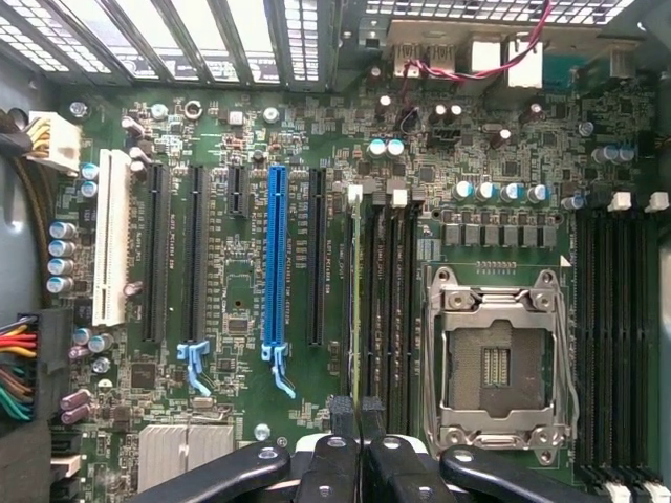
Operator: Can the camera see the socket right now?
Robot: Yes
